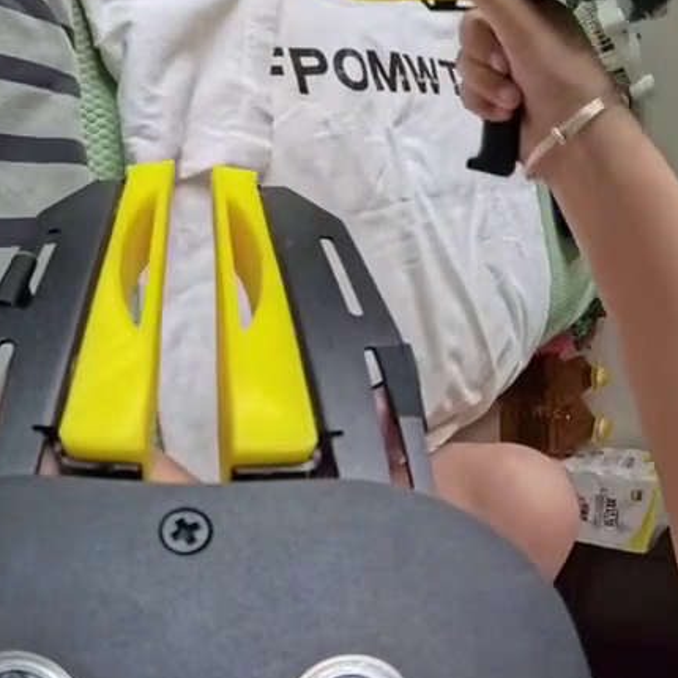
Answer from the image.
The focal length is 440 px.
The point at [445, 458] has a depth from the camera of 62 cm.
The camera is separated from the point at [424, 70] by 52 cm.
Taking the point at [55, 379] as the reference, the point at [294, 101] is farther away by 33 cm.
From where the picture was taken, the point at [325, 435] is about 8 cm away.
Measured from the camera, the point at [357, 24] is 45 cm away.
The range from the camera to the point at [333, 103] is 43 cm.
